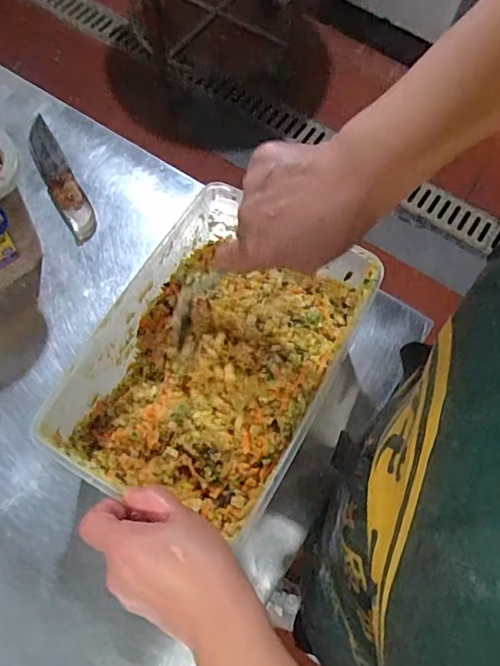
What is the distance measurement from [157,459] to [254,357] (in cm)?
12.3

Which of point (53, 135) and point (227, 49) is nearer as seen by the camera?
point (53, 135)

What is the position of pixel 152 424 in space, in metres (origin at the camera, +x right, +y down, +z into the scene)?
(-0.086, 0.081, 0.456)

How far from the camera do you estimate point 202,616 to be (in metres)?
0.308

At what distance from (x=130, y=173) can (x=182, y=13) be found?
119.6 cm

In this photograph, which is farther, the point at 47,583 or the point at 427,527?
the point at 47,583

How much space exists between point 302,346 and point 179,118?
60.02 inches

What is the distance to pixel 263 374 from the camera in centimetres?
42.9

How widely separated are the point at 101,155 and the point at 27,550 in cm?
46.5

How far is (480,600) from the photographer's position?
161 mm

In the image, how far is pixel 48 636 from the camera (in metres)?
0.455

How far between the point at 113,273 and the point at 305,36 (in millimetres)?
1515

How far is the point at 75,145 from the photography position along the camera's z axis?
2.147 ft

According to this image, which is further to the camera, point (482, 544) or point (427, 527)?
point (427, 527)

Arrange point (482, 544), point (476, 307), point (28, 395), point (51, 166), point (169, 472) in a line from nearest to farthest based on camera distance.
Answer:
point (482, 544) < point (476, 307) < point (169, 472) < point (28, 395) < point (51, 166)

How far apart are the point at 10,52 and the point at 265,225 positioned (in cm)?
167.0

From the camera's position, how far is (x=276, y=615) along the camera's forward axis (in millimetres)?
1058

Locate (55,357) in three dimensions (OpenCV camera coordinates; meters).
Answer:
(-0.208, 0.027, 0.555)

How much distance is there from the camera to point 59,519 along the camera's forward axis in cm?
49.5

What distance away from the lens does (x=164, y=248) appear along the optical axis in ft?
1.543

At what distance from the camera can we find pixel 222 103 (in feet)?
5.706

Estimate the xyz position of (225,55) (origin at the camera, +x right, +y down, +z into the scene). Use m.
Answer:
(-0.082, -0.910, 1.698)

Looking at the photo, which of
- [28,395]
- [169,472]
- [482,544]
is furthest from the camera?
[28,395]
